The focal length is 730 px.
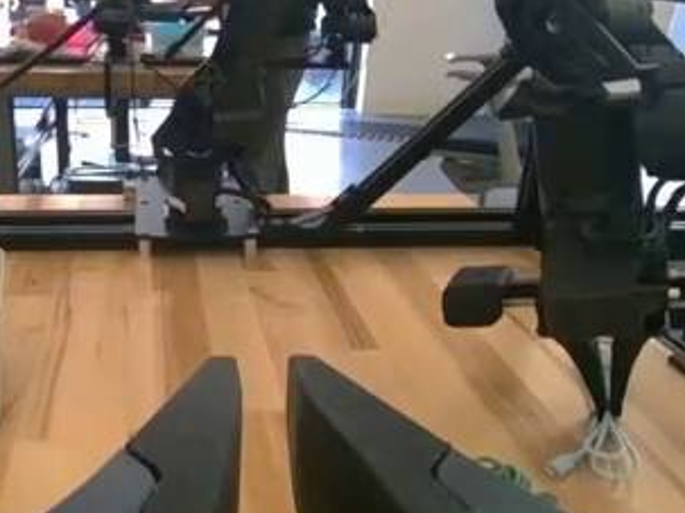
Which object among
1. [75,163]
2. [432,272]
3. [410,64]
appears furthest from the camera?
[410,64]

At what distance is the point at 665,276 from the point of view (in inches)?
17.23

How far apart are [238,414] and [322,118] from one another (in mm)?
4116

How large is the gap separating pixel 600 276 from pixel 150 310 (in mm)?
344

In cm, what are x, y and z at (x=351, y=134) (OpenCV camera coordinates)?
(3.1, -63.0, 388.1)

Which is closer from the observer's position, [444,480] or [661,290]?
[444,480]

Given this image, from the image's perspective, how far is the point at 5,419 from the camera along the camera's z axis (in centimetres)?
43.8

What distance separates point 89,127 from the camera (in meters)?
3.162

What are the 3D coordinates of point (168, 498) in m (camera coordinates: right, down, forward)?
(-0.015, 0.021, 0.062)

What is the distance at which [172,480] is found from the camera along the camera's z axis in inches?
2.58

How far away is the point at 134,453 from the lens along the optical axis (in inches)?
2.80

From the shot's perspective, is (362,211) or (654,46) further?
(362,211)

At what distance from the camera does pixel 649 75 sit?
414 mm

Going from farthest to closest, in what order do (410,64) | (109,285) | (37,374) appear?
1. (410,64)
2. (109,285)
3. (37,374)

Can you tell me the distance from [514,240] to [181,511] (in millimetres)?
778

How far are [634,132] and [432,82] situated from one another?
3.966 metres

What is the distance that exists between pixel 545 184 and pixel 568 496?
0.177m

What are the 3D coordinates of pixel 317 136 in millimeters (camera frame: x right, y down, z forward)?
(-138, -603, 3755)

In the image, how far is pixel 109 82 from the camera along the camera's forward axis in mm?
1739

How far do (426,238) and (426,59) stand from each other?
3595mm

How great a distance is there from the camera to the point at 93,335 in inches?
21.50

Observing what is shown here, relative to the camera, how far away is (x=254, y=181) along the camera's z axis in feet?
2.446

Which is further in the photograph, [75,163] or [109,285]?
[75,163]
